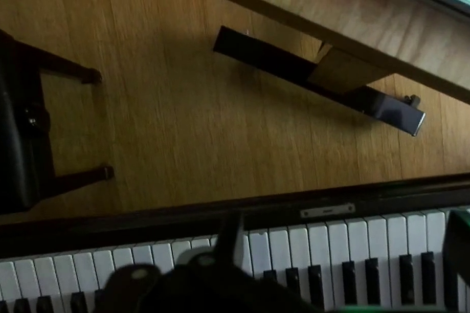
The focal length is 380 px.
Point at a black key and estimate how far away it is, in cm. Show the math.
Pixel: (347, 265)
Endpoints: (348, 261), (351, 304)
Size in pixels = √((351 − 348)² + (304 − 261)²) = 43 px
Actual size ≈ 5.4 cm
Distance = focal length × actual size ÷ size in pixels = 380 × 5.4 ÷ 43 = 47.7 cm
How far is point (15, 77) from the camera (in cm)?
74.6
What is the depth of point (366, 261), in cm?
44.9
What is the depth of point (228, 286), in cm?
10.2
